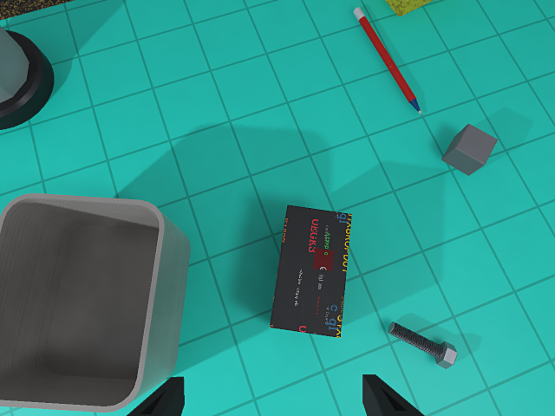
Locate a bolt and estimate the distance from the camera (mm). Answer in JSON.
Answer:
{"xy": [426, 345], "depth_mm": 274}

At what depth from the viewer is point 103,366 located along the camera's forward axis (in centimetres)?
27.4

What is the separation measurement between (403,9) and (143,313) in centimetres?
35.6

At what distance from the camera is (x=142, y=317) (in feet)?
0.929

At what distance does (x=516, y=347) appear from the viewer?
0.286m

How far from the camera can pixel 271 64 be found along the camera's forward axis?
1.143 ft

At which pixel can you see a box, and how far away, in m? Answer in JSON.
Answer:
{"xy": [311, 271], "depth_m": 0.244}

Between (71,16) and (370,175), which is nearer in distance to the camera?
(370,175)

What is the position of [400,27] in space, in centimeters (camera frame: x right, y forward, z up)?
(11.9, 36.3, 17.6)

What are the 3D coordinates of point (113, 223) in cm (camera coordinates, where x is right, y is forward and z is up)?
(-12.7, 28.8, -1.2)

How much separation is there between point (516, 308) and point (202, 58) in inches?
13.49

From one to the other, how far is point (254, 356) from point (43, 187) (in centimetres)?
22.2

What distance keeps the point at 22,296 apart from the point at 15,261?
27 millimetres

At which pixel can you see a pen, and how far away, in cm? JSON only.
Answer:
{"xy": [387, 58], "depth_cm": 34.5}

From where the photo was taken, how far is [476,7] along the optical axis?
37.1cm

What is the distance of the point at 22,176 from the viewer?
0.314 m

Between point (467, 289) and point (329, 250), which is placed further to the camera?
point (467, 289)

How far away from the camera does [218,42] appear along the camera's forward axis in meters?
0.353

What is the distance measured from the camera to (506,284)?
0.981 feet

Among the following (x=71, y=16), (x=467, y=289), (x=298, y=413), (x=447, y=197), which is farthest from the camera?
(x=71, y=16)

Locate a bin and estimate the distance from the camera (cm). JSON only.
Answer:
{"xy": [88, 301], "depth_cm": 28.6}

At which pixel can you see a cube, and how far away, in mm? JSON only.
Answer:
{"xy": [469, 150], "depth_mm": 300}
